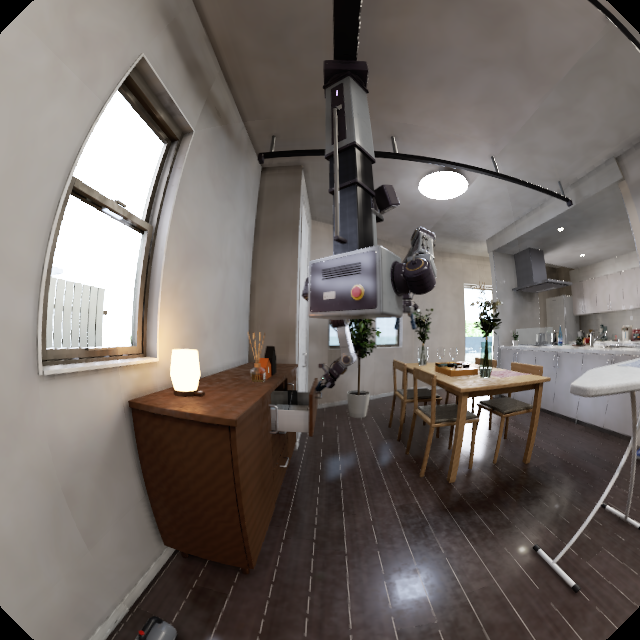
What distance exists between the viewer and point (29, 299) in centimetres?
32.2

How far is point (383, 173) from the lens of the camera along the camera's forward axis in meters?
2.303

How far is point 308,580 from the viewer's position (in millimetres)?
670

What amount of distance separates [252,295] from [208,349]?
868 mm

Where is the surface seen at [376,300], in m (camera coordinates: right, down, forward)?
(0.162, -0.056, 0.730)

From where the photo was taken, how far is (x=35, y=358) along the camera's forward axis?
338 millimetres

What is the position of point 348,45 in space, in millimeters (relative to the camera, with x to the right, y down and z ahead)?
(139, -1337, 742)

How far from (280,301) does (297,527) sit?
1668 mm

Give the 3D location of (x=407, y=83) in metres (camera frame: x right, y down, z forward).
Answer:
(0.580, -1.568, 1.135)

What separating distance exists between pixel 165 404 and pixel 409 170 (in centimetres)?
270.7

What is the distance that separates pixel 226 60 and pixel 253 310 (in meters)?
1.938

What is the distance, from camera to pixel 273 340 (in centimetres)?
212.5

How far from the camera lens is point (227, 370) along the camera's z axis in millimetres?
1568

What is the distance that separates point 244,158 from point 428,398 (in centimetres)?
266.9

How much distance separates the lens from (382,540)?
918 mm

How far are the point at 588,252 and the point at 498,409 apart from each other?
3901 mm

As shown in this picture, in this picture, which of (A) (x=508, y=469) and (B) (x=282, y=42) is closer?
(B) (x=282, y=42)

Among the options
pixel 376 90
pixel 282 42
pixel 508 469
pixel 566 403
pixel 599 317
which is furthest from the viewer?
pixel 599 317

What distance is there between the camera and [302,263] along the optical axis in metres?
2.491

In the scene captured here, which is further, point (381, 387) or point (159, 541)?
point (381, 387)

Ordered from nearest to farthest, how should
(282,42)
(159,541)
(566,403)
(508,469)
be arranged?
(159,541) < (282,42) < (508,469) < (566,403)

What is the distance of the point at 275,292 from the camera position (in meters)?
2.148

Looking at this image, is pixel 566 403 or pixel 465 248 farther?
pixel 465 248
